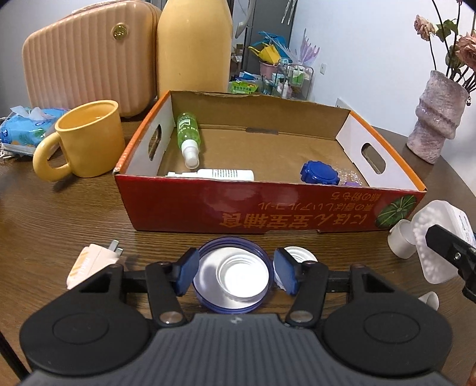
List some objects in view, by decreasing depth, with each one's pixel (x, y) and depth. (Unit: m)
1. red cardboard box: [272, 137]; 0.367 m
2. yellow vase: [194, 37]; 0.283 m
3. green bottle: [189, 140]; 0.281 m
4. blue plastic cap: [312, 172]; 0.275 m
5. yellow mug: [89, 136]; 0.217 m
6. white round lid: [401, 241]; 0.201 m
7. white round lid: [301, 254]; 0.184 m
8. white round lid: [231, 278]; 0.163 m
9. white power adapter: [93, 258]; 0.133 m

